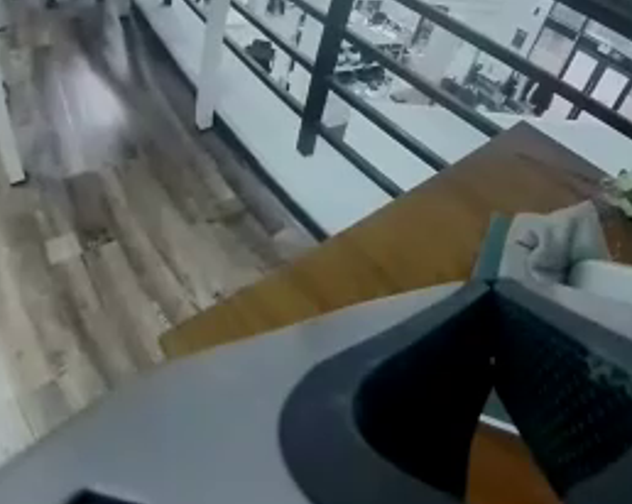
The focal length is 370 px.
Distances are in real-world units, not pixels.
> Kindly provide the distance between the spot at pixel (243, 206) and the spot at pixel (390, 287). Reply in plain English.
The distance separating the spot at pixel (243, 206) and the spot at pixel (390, 287) is roughly 1051mm.
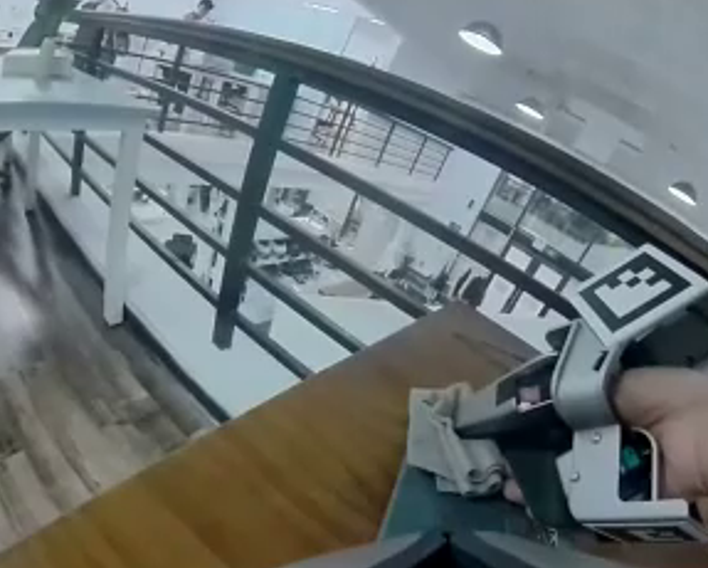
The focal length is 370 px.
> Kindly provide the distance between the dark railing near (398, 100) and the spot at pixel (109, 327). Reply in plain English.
The distance separating the dark railing near (398, 100) and the spot at pixel (109, 327) is roughly 1205mm.
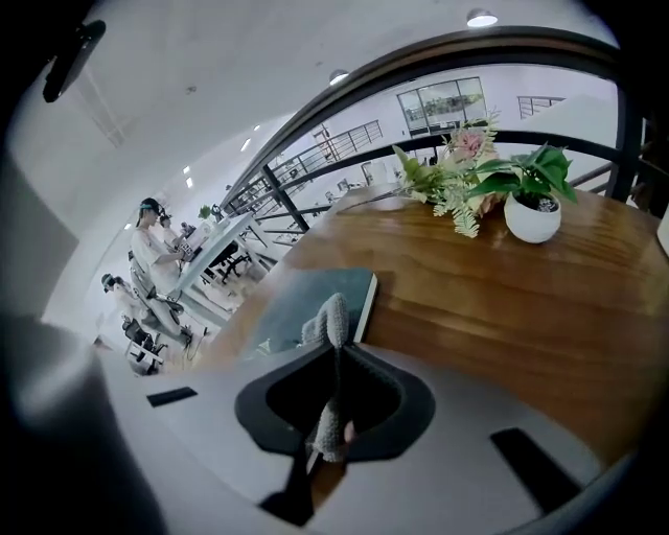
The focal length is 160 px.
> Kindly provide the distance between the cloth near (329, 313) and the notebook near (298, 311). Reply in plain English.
The distance separating the cloth near (329, 313) and the notebook near (298, 311) is roughly 68mm.
